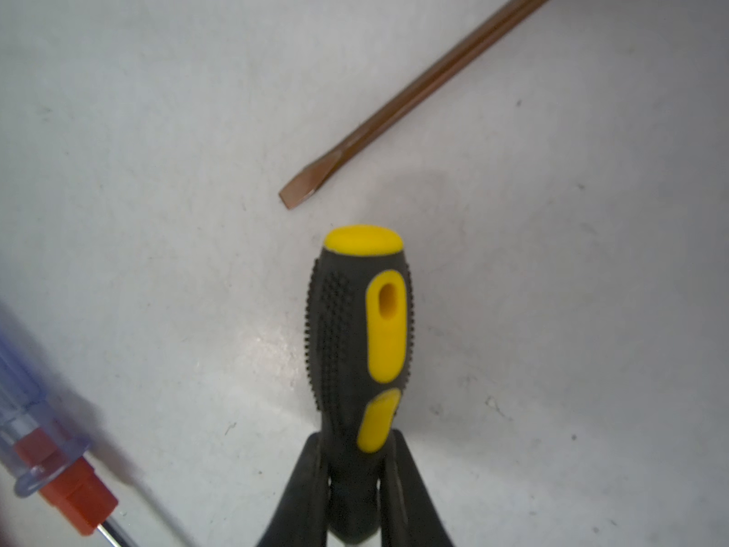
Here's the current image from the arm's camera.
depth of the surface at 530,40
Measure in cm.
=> I'd estimate 7.5 cm.
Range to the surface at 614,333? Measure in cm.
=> It's 8.8 cm away.
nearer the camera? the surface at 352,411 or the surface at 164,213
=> The surface at 352,411 is closer to the camera.
